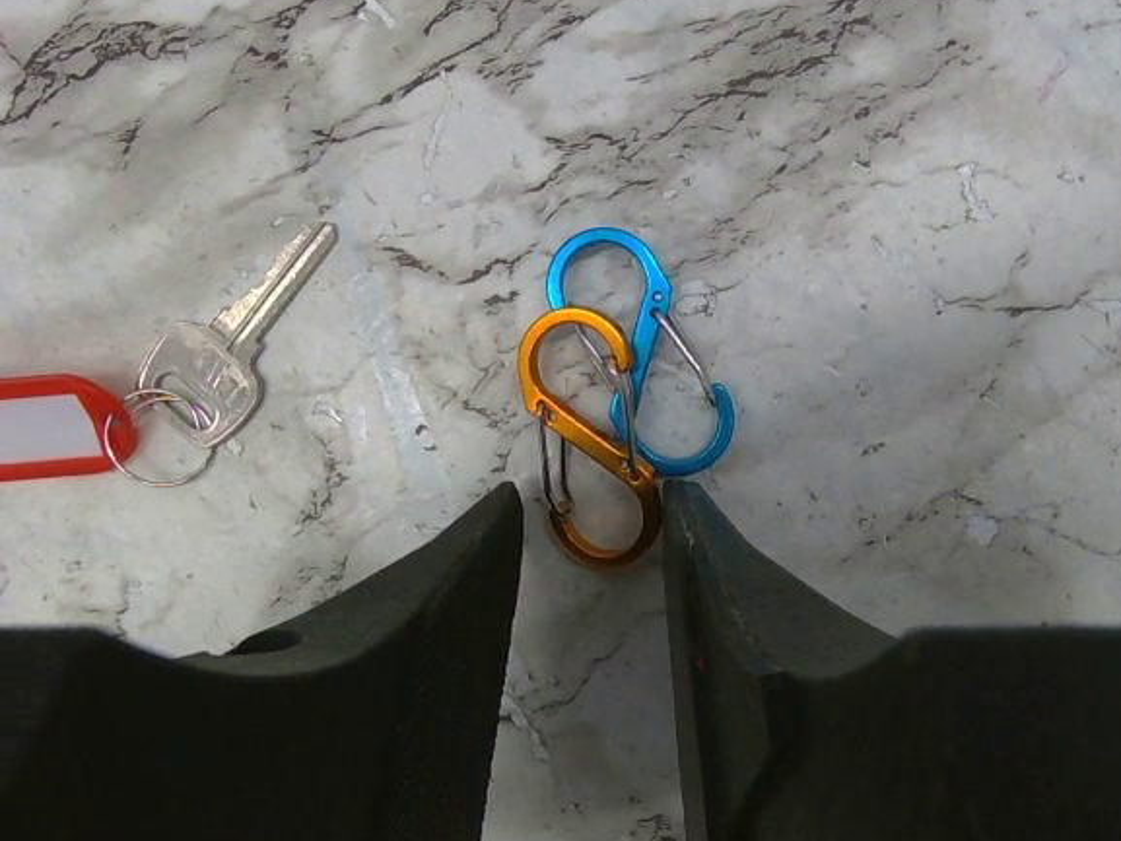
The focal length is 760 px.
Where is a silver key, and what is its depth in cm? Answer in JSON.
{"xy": [204, 364], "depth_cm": 15.5}
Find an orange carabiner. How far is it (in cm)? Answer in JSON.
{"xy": [618, 461], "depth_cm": 15.1}
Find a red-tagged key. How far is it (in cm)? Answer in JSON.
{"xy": [53, 414], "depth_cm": 15.1}
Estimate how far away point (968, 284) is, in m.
0.150
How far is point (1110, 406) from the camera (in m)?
0.149
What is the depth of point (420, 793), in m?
0.072
